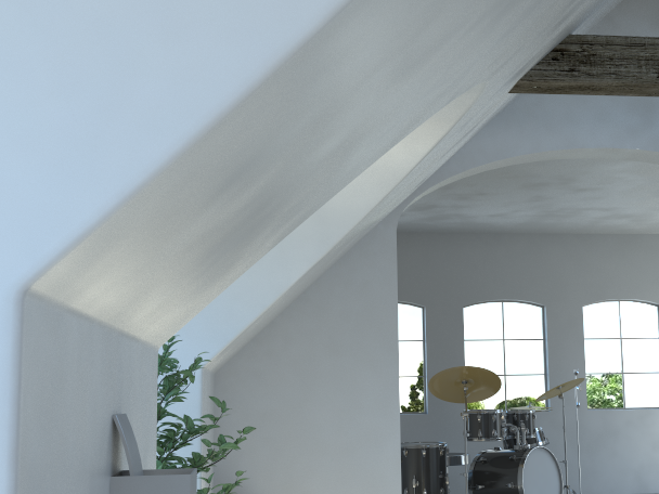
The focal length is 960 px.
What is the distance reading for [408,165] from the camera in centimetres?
389

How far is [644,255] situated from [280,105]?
34.3ft

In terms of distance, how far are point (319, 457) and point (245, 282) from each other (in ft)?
5.05

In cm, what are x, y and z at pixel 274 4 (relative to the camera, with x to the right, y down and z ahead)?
(-6, -25, 100)

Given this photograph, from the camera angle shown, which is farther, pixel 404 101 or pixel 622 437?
pixel 622 437

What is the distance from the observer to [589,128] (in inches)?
223

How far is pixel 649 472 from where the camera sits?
10561mm

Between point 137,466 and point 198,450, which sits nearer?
point 137,466

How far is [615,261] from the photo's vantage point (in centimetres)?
1090

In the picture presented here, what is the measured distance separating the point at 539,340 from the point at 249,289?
7.24 metres

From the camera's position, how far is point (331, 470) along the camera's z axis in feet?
17.3

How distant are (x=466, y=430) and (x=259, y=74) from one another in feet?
24.9

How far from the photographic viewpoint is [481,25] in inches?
75.3

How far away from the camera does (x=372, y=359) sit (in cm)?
537

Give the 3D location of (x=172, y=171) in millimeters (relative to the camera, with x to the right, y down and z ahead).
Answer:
(-166, -80, 1035)

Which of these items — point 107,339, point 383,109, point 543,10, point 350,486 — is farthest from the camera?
point 350,486

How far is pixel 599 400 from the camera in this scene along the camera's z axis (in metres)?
10.7

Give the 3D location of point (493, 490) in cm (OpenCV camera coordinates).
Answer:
(141, 209, 818)

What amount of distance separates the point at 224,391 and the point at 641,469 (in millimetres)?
6871

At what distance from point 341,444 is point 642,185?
14.3 feet

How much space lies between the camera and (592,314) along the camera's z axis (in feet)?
35.7

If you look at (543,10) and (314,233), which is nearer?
(543,10)

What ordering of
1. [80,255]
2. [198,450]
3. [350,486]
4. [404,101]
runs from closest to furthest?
[80,255] → [404,101] → [198,450] → [350,486]
